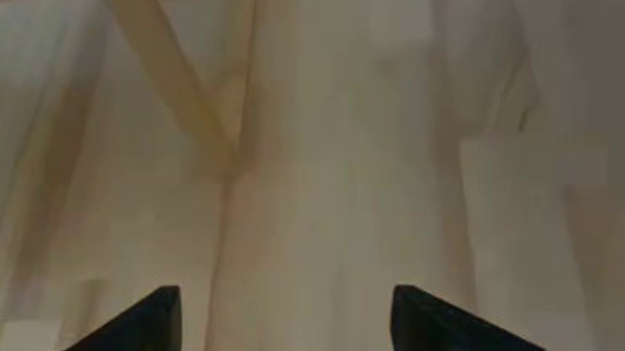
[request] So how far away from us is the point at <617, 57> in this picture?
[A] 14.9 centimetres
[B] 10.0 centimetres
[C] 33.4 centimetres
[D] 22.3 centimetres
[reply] [C] 33.4 centimetres
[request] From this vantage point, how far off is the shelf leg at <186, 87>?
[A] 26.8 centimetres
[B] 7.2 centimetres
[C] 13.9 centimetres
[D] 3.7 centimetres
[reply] [A] 26.8 centimetres
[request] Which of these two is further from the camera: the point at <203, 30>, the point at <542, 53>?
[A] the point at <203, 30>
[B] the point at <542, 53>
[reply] [A] the point at <203, 30>
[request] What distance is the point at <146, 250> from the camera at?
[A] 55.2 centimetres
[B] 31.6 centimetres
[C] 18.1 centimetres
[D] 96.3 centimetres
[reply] [B] 31.6 centimetres
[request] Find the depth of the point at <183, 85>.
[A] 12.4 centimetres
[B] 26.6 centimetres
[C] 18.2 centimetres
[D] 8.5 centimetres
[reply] [B] 26.6 centimetres
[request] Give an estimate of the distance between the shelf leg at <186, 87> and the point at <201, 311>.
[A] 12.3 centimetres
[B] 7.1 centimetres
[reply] [A] 12.3 centimetres
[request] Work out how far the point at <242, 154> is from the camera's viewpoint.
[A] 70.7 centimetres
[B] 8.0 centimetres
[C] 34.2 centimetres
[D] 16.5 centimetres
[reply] [C] 34.2 centimetres
